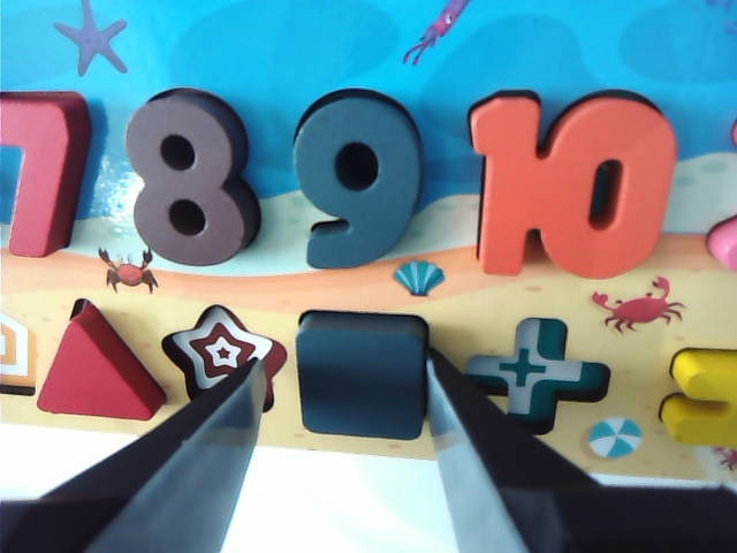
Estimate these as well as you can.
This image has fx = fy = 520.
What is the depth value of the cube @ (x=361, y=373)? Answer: 0.130 m.
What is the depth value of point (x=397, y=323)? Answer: 0.128 m.
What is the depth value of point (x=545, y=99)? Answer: 0.107 m.
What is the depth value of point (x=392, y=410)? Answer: 0.133 m.
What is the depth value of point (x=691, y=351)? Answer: 0.128 m.
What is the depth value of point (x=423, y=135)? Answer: 0.113 m.
